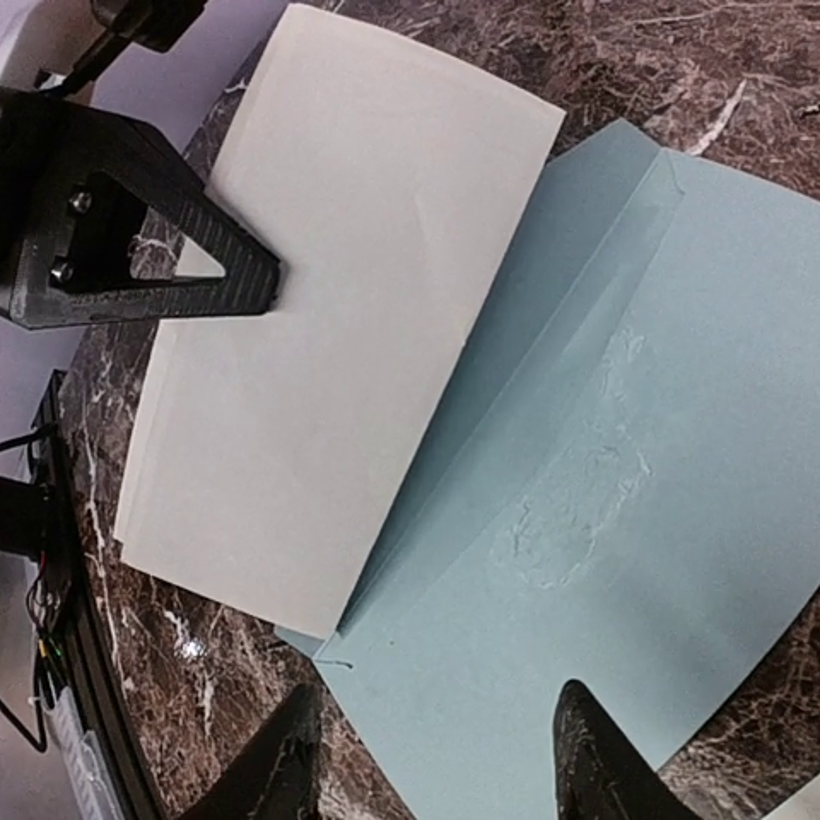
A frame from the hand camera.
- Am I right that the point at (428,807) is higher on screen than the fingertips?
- No
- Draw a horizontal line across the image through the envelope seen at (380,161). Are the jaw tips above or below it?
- Below
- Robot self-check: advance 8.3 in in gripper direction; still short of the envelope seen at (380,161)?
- No
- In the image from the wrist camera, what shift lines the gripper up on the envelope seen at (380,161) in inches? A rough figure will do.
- 1 in to the left / 3 in up
